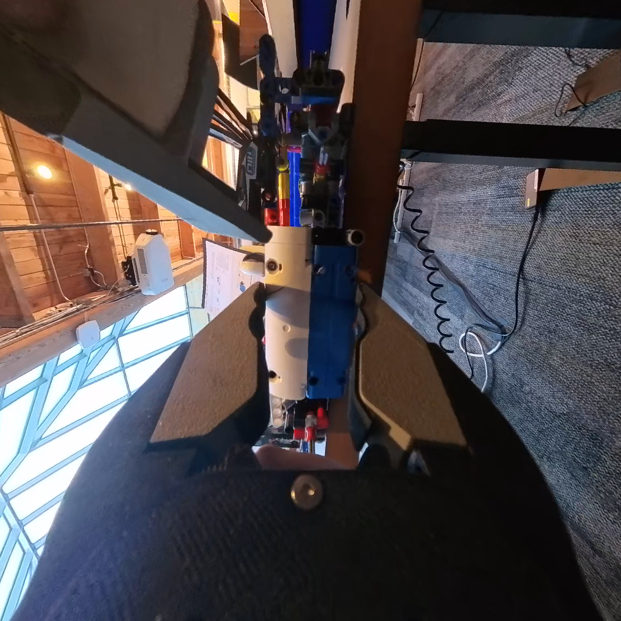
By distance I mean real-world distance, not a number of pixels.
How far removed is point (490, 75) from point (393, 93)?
1363mm

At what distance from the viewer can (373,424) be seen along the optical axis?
0.226ft

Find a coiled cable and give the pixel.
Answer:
(433, 268)

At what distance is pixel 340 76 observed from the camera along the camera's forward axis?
0.12 meters

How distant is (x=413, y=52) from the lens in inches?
5.49

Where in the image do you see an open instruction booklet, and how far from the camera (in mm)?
(222, 275), 937 mm

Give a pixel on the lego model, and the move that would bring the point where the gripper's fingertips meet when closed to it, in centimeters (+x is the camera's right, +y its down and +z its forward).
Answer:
[331, 319], offset (1.1, 2.0, -1.2)

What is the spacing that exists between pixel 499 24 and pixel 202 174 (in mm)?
593

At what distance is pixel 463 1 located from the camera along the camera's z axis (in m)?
0.38

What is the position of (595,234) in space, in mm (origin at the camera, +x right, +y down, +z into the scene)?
(697, -186, 637)

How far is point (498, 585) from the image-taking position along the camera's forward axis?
40 mm

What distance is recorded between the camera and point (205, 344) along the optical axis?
0.298 feet

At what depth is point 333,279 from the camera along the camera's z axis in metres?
0.13

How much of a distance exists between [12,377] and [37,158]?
2.21 m

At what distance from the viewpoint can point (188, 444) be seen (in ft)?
0.20

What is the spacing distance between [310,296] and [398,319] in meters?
0.05

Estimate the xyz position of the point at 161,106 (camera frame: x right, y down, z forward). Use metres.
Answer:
(-0.045, -0.061, 0.079)

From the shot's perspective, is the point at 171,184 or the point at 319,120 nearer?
the point at 171,184

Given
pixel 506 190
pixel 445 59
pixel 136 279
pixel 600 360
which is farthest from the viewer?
pixel 136 279

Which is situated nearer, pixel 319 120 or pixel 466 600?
pixel 466 600
